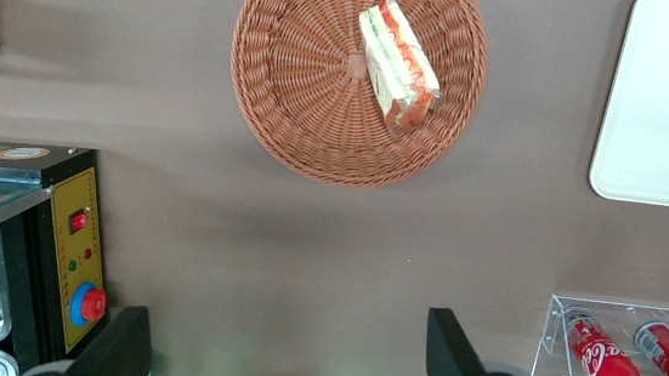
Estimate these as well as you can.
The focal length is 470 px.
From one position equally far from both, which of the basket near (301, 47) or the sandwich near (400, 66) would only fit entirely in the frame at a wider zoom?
the basket
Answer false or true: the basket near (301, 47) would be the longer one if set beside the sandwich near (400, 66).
true
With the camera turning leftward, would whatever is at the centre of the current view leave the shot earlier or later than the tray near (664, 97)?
later
